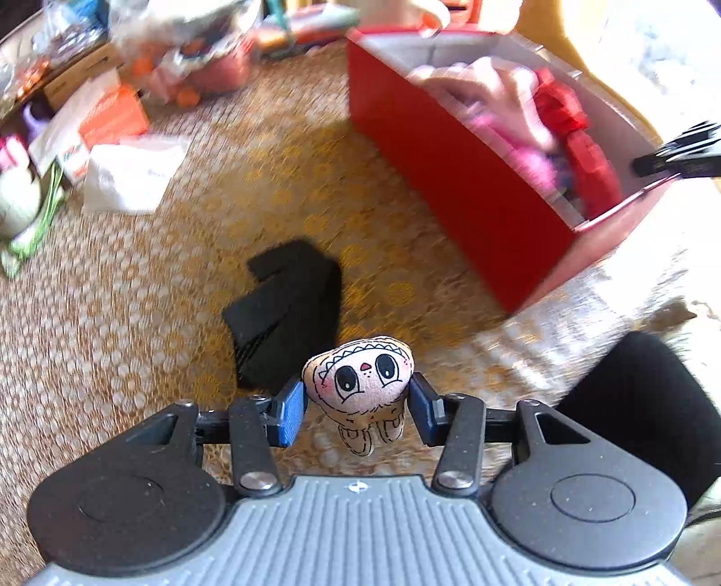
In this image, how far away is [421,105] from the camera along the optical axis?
208 millimetres

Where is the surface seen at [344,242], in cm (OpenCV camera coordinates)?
(-1.0, -4.5, 26.4)

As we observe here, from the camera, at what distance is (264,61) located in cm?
42.7

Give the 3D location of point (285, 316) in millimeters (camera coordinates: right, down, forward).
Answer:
(-45, 10, 212)

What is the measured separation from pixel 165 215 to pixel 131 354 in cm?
13.9

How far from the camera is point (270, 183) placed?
0.295m

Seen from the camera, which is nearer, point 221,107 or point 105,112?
point 105,112

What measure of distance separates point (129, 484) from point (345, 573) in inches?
1.82

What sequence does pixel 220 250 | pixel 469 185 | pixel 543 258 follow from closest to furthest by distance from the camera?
pixel 543 258 < pixel 469 185 < pixel 220 250

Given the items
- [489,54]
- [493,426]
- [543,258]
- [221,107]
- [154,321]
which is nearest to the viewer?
[493,426]

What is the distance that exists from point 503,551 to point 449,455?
0.030m

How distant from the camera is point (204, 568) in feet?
0.115

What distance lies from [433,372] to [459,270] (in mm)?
84

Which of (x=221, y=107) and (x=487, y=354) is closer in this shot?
(x=487, y=354)

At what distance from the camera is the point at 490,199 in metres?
0.194

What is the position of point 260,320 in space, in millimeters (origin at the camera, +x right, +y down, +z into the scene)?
(-61, 13, 205)

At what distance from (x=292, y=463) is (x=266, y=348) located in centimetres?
7.5

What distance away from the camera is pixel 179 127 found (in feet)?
1.146

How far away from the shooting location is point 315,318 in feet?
0.718

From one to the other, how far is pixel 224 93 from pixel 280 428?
457mm

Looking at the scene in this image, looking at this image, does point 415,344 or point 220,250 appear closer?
point 415,344

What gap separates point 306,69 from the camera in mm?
412

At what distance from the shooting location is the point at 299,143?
0.323 metres
